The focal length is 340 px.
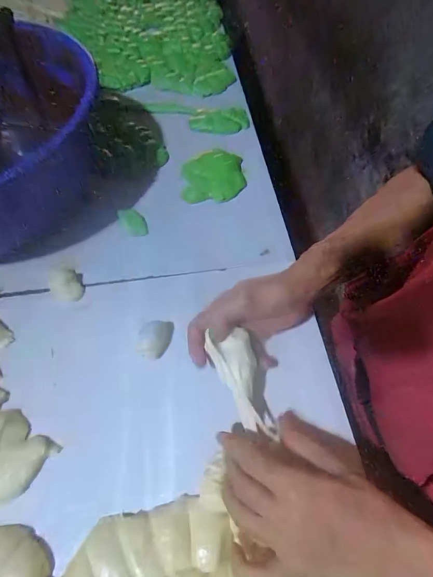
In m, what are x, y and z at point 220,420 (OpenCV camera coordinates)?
(0.005, 0.178, 0.453)

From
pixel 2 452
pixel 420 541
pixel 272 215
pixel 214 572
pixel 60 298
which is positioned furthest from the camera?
pixel 272 215

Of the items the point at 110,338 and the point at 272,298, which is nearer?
the point at 272,298

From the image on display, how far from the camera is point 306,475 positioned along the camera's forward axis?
258 mm

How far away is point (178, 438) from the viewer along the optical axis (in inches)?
17.62

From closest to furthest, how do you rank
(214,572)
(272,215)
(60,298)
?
(214,572) < (60,298) < (272,215)

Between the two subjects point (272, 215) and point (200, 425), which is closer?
point (200, 425)

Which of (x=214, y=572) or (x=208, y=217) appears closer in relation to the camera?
(x=214, y=572)

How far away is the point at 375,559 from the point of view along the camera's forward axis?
232mm

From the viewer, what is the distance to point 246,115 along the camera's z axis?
648 millimetres

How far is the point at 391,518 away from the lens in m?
0.243

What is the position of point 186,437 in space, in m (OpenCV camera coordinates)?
(-0.040, 0.199, 0.448)

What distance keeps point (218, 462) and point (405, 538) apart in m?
0.157

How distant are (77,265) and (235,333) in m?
0.253

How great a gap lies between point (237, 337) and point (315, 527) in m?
0.167

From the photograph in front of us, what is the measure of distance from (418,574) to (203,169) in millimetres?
532

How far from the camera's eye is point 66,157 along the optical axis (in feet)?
1.540

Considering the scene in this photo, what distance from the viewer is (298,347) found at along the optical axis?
0.390m

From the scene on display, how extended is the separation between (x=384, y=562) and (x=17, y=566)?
0.971 ft

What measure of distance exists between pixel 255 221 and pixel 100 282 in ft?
0.952

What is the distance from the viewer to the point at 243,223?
60.7 cm

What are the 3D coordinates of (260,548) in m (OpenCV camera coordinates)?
(0.034, 0.199, 0.257)

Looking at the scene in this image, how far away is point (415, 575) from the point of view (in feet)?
0.739
